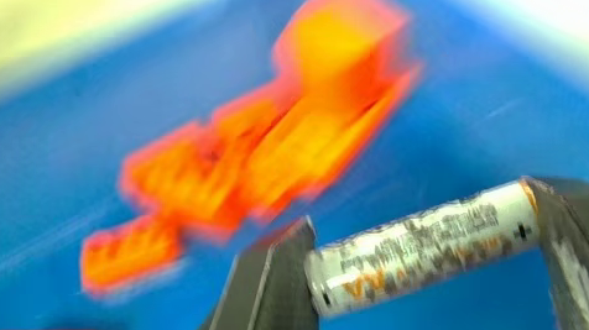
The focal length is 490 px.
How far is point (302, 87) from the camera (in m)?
0.168
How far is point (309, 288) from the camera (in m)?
0.092
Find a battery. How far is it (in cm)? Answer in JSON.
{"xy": [423, 247], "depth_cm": 9.2}
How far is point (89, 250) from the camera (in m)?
0.160
